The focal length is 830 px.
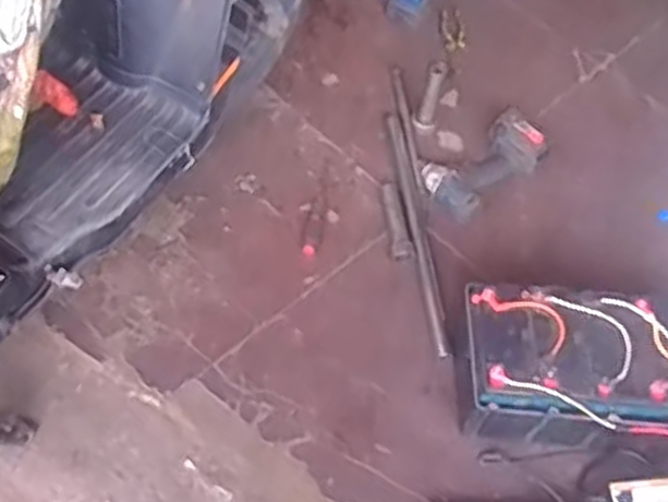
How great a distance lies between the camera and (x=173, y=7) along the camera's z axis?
1.20 meters

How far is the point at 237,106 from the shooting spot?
1.74 m

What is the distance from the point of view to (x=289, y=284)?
4.970 feet

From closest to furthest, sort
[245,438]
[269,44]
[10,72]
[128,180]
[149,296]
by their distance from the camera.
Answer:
[10,72], [128,180], [245,438], [149,296], [269,44]

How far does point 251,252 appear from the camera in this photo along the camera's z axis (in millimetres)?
1546

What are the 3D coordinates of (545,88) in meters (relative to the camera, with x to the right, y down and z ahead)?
(0.442, -0.346, 1.826)

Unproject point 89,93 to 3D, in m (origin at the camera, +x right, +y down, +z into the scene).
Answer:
(-0.390, -0.252, 1.286)

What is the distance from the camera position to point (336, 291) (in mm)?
1514

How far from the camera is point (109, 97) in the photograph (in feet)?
4.22

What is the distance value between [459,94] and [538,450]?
78.0cm

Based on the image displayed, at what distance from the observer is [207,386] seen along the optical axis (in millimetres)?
1395

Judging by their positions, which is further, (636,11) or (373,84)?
(636,11)

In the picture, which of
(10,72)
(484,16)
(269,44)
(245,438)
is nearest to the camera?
(10,72)

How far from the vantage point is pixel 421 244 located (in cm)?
156.7

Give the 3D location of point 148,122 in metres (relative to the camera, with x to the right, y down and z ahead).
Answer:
(-0.287, -0.198, 1.257)

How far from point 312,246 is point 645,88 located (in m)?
0.83

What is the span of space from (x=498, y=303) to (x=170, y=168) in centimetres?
54.9

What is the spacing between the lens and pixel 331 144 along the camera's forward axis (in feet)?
5.57

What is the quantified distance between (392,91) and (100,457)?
3.116ft

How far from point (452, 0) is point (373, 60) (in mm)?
285

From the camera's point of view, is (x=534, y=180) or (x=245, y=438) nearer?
(x=245, y=438)

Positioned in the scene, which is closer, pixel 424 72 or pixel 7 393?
pixel 7 393

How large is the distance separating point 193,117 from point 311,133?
18.89 inches
